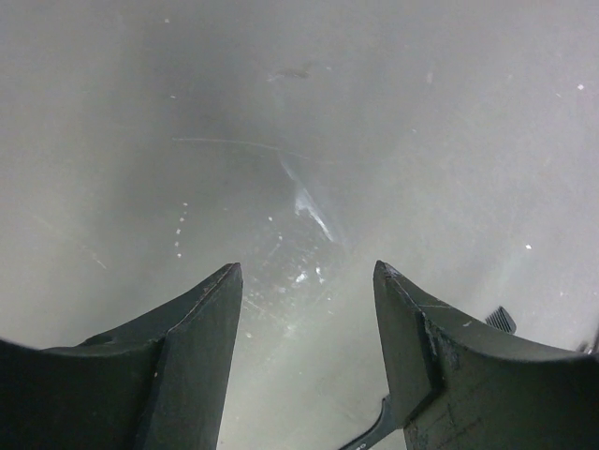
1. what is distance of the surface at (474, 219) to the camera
9.1 inches
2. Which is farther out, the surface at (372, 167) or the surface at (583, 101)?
the surface at (583, 101)
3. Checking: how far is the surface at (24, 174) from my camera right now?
5.9 inches
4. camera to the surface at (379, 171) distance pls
7.9 inches
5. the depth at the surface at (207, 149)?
6.7 inches
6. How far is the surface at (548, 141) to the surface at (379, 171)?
4.8 inches
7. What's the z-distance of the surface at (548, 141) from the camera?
9.1 inches
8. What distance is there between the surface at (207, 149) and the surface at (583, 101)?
9.3 inches
